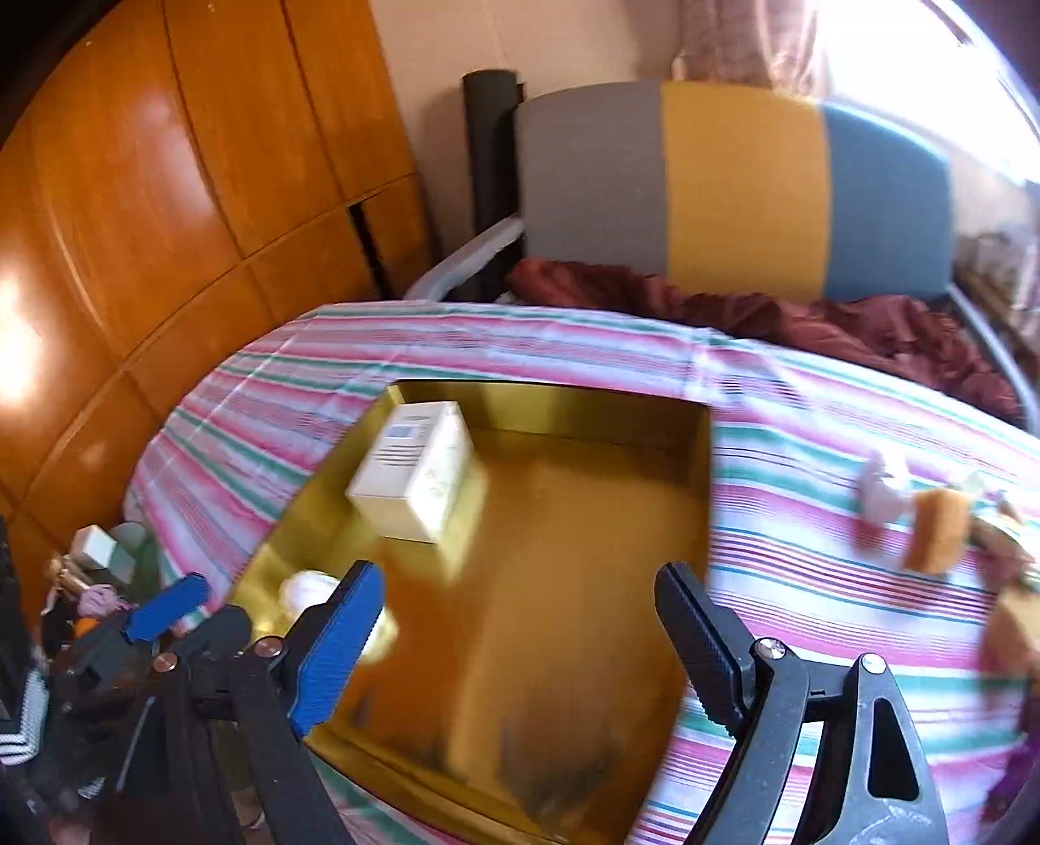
Based on the photo, the length of the white carton at (406, 482) is estimated at 107 mm.
A grasp on the white carton at (406, 482) requires a jaw opening of about 72 mm.
Between the tray at (518, 711) and the white carton at (406, 482), the one lying at greater depth is the white carton.
The vector from the tray at (518, 711) to the white carton at (406, 482) has a length of 155 mm.
